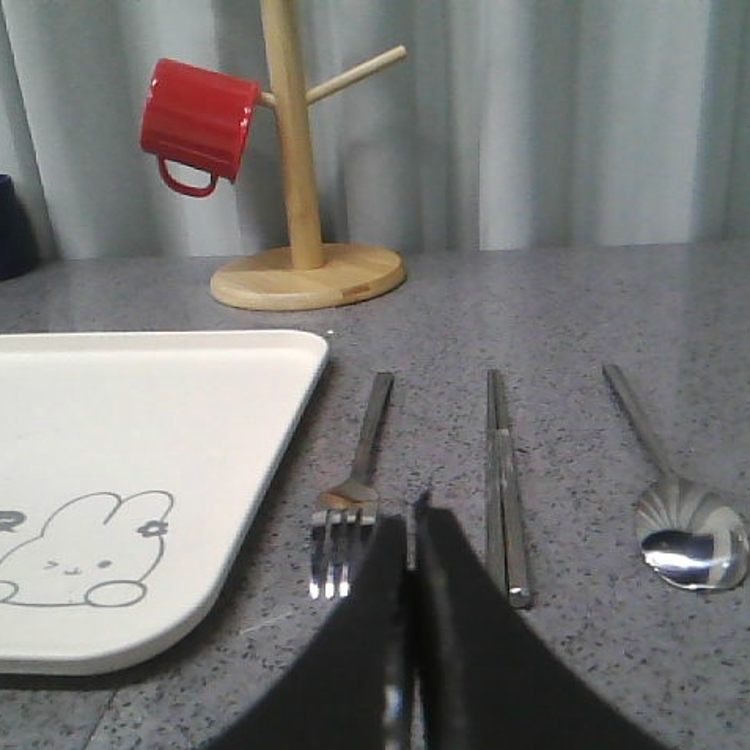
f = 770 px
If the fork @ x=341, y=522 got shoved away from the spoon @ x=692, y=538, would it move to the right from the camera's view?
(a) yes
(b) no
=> (b) no
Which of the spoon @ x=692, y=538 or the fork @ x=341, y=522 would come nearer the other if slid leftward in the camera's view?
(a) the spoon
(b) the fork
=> (a) the spoon
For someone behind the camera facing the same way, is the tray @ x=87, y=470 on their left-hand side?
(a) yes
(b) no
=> (a) yes
